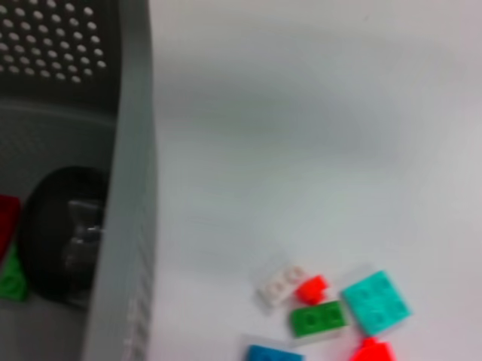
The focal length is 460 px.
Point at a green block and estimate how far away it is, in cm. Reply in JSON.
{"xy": [324, 317], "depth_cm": 26.9}
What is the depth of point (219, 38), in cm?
36.3
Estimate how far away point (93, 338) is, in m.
0.12
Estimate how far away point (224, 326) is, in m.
0.27
